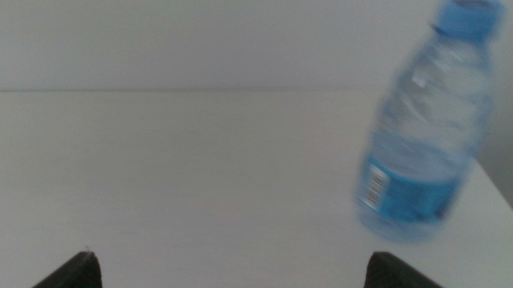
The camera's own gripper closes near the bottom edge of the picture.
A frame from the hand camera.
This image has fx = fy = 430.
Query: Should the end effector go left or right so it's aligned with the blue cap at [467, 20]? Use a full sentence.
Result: Measured against the claw, the blue cap at [467, 20] lies right.
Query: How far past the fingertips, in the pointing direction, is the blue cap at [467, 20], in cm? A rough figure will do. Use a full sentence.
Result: The gripper's remaining advance to be level with the blue cap at [467, 20] is 14 cm.
